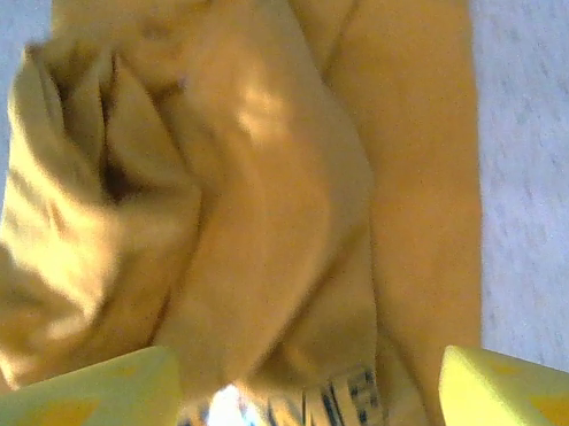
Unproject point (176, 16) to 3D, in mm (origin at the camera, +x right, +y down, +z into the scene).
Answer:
(-50, -91, 207)

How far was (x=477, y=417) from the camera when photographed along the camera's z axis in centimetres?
7.4

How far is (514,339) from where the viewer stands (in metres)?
0.199

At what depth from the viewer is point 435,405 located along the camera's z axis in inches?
7.82

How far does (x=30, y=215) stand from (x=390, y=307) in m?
0.151

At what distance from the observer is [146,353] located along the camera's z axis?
8.8cm

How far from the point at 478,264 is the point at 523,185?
1.62 inches

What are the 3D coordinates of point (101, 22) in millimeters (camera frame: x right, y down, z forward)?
(-88, -92, 216)

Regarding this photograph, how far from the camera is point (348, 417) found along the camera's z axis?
171 mm

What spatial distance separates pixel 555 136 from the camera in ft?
0.641

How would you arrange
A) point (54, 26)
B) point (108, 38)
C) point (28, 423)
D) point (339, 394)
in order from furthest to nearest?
point (54, 26), point (108, 38), point (339, 394), point (28, 423)

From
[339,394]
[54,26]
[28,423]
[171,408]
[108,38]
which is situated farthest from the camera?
[54,26]

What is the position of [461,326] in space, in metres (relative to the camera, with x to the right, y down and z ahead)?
(0.080, 0.051, 0.200)

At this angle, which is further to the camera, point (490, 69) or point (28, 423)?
point (490, 69)

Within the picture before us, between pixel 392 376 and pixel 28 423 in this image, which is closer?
pixel 28 423

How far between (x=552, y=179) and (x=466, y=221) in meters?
0.043

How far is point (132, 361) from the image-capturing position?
0.085m

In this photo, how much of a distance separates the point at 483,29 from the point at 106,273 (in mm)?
191

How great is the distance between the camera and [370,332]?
0.187 metres

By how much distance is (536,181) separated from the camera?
7.76 inches

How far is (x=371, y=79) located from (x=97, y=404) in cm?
17.3

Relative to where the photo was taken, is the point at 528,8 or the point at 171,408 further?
the point at 528,8

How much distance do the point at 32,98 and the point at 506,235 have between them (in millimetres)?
201
